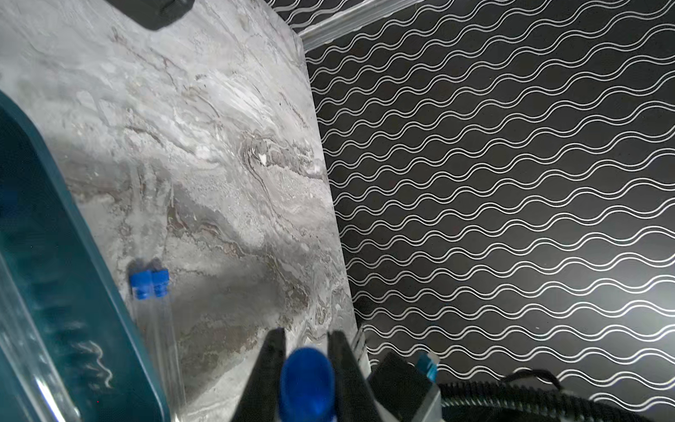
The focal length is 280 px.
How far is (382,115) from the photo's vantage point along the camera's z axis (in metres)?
0.71

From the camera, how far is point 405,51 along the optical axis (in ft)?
2.25

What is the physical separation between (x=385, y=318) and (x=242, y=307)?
488mm

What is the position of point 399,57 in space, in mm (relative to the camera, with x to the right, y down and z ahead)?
(148, -353, 690)

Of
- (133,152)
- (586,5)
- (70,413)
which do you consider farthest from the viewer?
(586,5)

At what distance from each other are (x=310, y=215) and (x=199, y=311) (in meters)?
0.32

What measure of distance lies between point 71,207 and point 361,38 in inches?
29.31

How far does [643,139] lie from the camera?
56.7cm

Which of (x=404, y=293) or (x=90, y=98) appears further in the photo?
(x=404, y=293)

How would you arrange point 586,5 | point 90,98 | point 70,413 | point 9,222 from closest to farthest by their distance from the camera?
point 9,222
point 70,413
point 90,98
point 586,5

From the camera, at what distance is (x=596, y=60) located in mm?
577

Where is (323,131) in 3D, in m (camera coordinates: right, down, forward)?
(-0.043, -0.207, 0.769)

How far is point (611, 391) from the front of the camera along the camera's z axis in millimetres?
619

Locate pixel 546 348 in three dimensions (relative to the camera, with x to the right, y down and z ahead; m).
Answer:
(0.417, 0.257, 0.645)

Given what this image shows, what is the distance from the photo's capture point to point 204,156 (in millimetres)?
314

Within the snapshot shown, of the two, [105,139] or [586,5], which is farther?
[586,5]

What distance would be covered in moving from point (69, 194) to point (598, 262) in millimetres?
794

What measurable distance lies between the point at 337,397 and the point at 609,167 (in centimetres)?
73.2

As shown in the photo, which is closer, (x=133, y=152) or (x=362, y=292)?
(x=133, y=152)

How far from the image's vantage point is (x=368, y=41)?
0.71 m

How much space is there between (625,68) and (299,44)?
646 millimetres

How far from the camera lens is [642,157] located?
570 millimetres

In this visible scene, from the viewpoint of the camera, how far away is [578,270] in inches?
24.26
